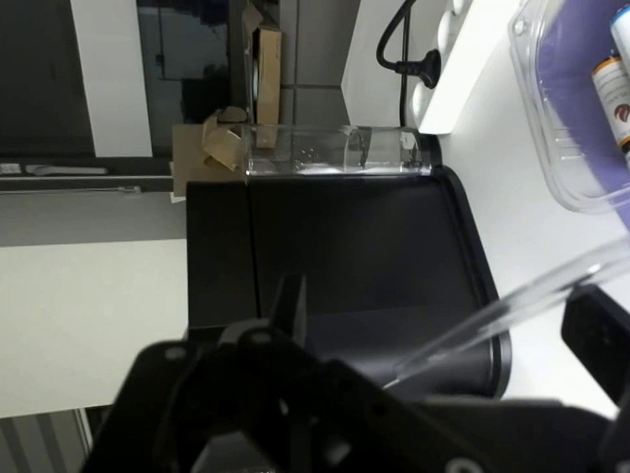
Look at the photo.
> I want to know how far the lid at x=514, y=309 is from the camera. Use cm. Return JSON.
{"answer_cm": 42.5}
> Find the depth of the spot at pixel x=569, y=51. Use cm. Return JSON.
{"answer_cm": 35.5}
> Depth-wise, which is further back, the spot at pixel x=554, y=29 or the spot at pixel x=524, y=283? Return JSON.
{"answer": "spot at pixel x=524, y=283"}
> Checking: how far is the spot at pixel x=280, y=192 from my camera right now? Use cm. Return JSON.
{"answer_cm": 52.4}
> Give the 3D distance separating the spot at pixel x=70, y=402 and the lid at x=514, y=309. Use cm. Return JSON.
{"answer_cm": 147.6}
